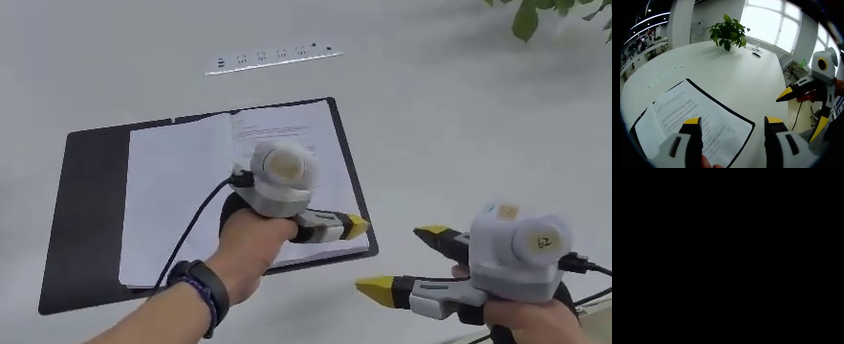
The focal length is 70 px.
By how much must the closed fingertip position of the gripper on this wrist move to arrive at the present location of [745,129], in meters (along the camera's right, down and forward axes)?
(0.030, 0.059, 0.047)

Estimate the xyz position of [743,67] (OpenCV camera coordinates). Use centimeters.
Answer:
(6.9, -11.0, 46.4)

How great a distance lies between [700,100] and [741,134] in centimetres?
15.7

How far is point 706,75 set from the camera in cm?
32.6

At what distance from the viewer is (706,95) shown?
0.797ft

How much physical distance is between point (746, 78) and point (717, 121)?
9.93 inches

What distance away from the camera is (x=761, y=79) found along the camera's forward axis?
38.5 centimetres

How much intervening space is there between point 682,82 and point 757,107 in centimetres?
30.8

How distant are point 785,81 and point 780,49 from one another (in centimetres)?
95.8

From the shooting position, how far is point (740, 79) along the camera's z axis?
0.354 meters

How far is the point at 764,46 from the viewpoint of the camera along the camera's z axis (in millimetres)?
1808

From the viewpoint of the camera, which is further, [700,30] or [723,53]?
[700,30]

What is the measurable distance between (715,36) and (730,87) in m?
0.520

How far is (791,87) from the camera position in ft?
0.471

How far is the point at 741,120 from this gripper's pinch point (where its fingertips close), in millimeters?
86

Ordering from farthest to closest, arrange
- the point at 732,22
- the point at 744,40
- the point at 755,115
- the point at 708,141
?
the point at 744,40 > the point at 732,22 > the point at 755,115 > the point at 708,141

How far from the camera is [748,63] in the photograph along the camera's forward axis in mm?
519

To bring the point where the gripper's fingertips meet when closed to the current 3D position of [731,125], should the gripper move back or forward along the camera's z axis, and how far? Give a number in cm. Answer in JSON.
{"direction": "forward", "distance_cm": 5.3}

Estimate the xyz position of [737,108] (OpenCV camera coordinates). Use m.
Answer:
(0.014, 0.080, 0.226)

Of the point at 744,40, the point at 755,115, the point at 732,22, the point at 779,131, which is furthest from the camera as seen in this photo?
the point at 744,40

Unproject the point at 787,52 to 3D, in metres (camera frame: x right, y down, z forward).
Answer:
(1.600, -0.937, 1.562)

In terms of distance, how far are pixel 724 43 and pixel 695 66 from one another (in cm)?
33.9

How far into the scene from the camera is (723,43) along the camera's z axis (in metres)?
0.578

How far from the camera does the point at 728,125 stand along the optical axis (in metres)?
0.167

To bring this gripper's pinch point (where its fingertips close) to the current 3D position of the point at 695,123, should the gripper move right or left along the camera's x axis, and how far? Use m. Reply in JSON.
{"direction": "left", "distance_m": 0.051}

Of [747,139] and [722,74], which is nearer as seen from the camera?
[747,139]

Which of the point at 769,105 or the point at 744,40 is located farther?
the point at 744,40
